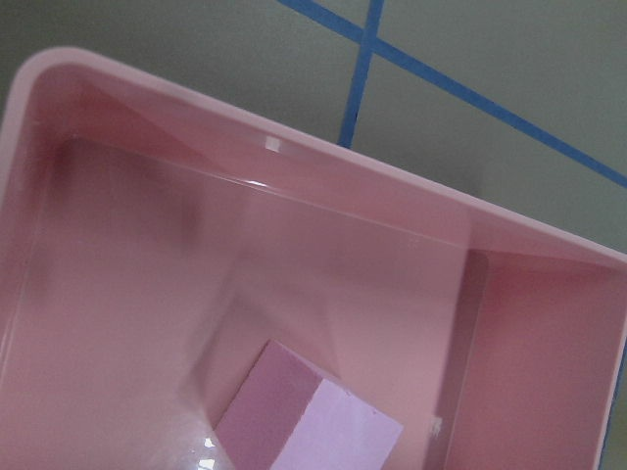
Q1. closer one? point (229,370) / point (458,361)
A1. point (229,370)

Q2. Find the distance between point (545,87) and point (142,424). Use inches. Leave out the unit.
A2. 14.9

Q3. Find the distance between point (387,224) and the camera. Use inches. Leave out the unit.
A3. 11.9

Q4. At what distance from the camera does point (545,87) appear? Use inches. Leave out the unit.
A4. 14.6

